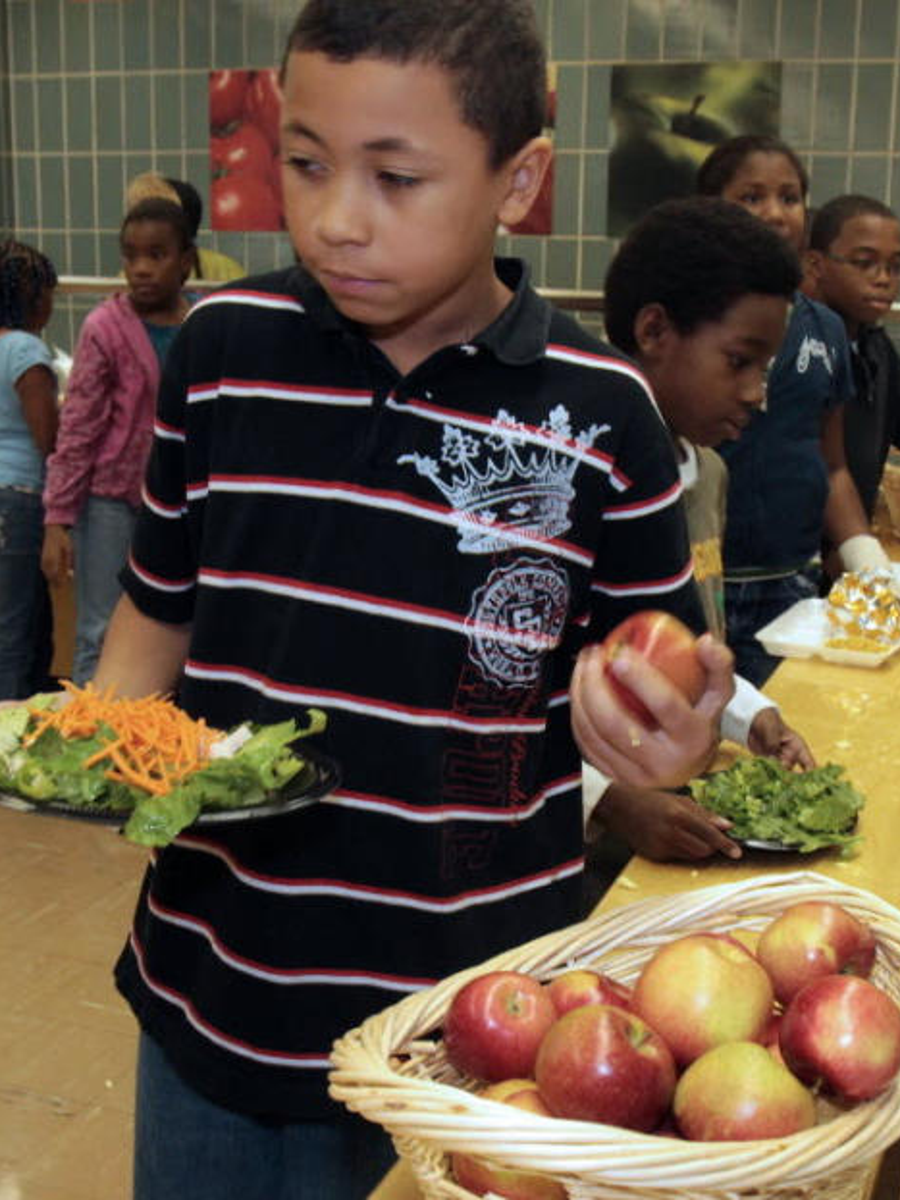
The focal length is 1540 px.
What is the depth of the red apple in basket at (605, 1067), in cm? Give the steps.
Opposite edges: (533, 1071), (677, 1071)
Physical size ≈ 9.6 cm
Size in the image = 677 − 533 = 144 px
Depth = focal length × physical size ÷ size in the image = 1540 × 9.6 ÷ 144 = 102.7 cm
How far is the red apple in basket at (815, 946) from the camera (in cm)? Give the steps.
Opposite edges: (760, 964), (867, 926)
Physical size ≈ 8.9 cm
Size in the image = √((867 − 760)² + (964 − 926)²) = 114 px
Depth = focal length × physical size ÷ size in the image = 1540 × 8.9 ÷ 114 = 120.2 cm
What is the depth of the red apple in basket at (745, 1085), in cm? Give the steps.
Opposite edges: (673, 1102), (815, 1102)
Physical size ≈ 9.4 cm
Size in the image = 815 − 673 = 142 px
Depth = focal length × physical size ÷ size in the image = 1540 × 9.4 ÷ 142 = 101.9 cm
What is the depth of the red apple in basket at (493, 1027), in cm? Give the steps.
Opposite edges: (444, 1020), (556, 1020)
Physical size ≈ 8.1 cm
Size in the image = 556 − 444 = 112 px
Depth = focal length × physical size ÷ size in the image = 1540 × 8.1 ÷ 112 = 111.4 cm
